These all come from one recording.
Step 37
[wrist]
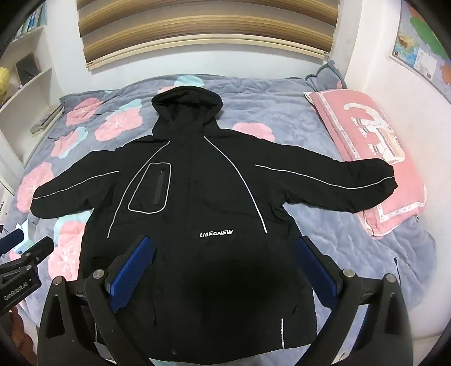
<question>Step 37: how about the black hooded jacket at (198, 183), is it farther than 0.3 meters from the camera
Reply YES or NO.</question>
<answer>YES</answer>
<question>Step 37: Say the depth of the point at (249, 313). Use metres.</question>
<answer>The point at (249, 313) appears at a camera distance of 0.277 meters.</answer>
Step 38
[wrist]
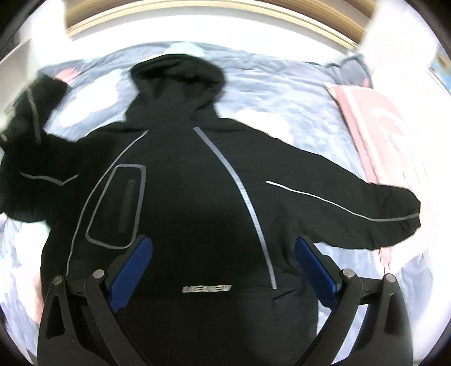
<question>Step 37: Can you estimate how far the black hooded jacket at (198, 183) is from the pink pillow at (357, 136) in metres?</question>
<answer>The straight-line distance between the pink pillow at (357, 136) and the black hooded jacket at (198, 183) is 0.630 meters.</answer>
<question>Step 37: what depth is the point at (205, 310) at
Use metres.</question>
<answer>The camera depth at the point at (205, 310) is 0.282 meters.</answer>
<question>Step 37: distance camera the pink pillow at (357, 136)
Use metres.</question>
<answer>The distance from the camera to the pink pillow at (357, 136) is 0.514 meters.</answer>
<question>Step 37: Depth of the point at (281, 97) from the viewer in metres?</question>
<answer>The depth of the point at (281, 97) is 0.754 meters.</answer>
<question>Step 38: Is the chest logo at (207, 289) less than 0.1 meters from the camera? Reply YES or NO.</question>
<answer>NO</answer>
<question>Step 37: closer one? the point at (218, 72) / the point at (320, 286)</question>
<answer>For the point at (218, 72) versus the point at (320, 286), closer to the camera is the point at (320, 286).</answer>
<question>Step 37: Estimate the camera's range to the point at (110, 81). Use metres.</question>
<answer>The depth of the point at (110, 81) is 0.770 meters.</answer>
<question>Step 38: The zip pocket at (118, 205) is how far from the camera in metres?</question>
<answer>Measured from the camera, the zip pocket at (118, 205) is 0.292 meters away.</answer>
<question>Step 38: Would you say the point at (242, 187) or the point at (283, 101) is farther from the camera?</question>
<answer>In terms of distance to the camera, between the point at (242, 187) and the point at (283, 101) the larger belongs to the point at (283, 101).</answer>
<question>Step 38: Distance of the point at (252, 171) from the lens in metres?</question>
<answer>The distance between the lens and the point at (252, 171) is 0.360 meters.</answer>
